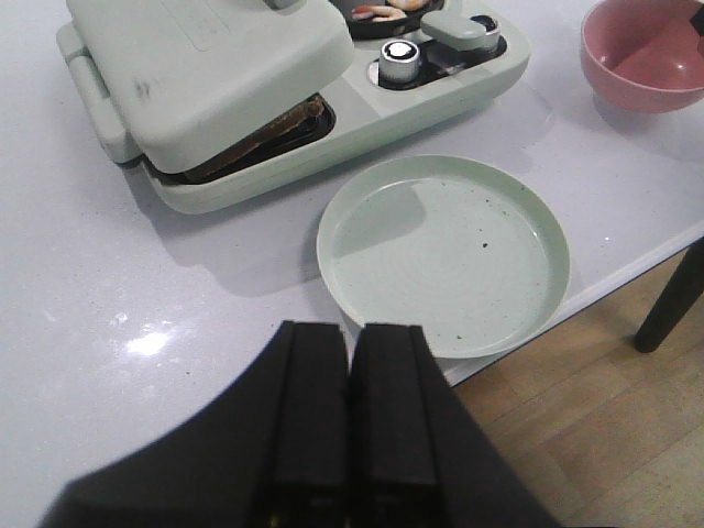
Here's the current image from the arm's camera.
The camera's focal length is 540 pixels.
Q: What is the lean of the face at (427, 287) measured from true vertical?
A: 90 degrees
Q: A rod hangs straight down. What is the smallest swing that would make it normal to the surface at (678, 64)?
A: 42 degrees
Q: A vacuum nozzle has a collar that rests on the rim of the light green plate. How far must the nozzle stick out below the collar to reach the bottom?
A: 1.5 cm
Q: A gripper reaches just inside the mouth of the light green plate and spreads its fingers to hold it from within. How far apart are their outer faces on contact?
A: 16.6 cm
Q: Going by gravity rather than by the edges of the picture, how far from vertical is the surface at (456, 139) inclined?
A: 90 degrees
